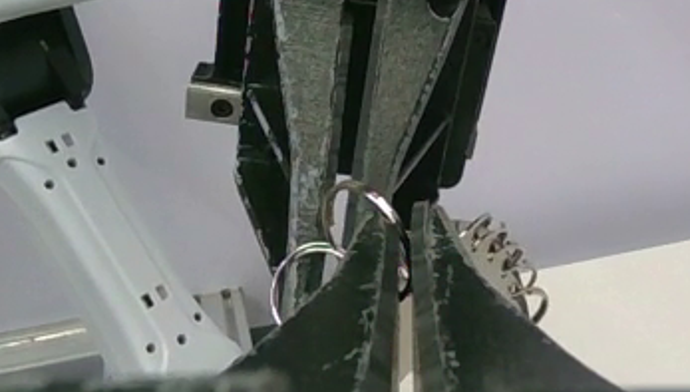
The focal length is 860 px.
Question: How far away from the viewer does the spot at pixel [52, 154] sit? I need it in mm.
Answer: 508 millimeters

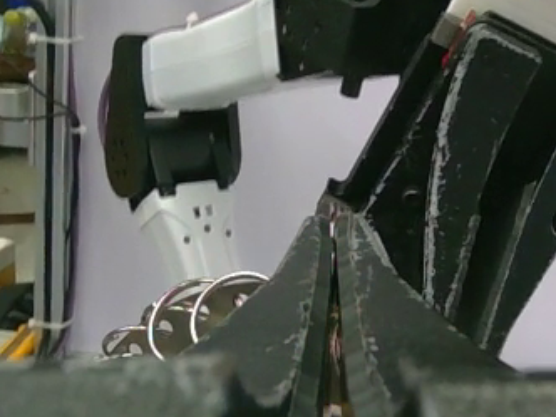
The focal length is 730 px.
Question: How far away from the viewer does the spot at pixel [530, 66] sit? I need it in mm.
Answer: 205 millimeters

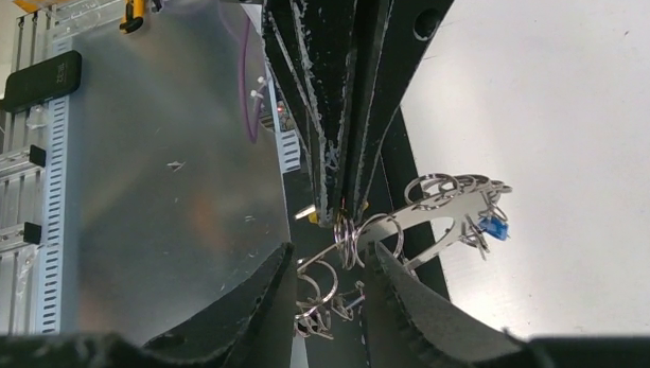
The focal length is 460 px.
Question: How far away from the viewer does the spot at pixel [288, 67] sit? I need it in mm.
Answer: 179 millimeters

